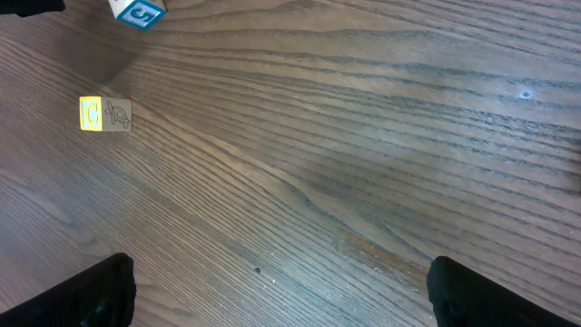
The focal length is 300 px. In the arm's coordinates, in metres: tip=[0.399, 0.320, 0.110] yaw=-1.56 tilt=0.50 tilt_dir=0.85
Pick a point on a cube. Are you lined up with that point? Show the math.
Cube: pixel (105, 112)
Going straight down, the gripper lands at: (352, 197)
Error right in the image ≈ -0.211 m
Error up in the image ≈ 0.061 m
Image right, in the arm's axes = (cos(yaw), sin(yaw)) = (cos(-1.56), sin(-1.56)) = (0.011, -1.000)
Image up, in the arm's axes = (-sin(yaw), cos(yaw)) = (1.000, 0.011)
Move = error right × image right + error up × image up = -0.211 × (0.011, -1.000) + 0.061 × (1.000, 0.011) = (0.059, 0.212) m
New position = tip + move = (0.399, 0.320) + (0.059, 0.212) = (0.458, 0.532) m
Length of the move = √(0.059² + 0.212²) = 0.220 m
Lined up (within 0.02 m)? 0.220 ≥ 0.02, so no
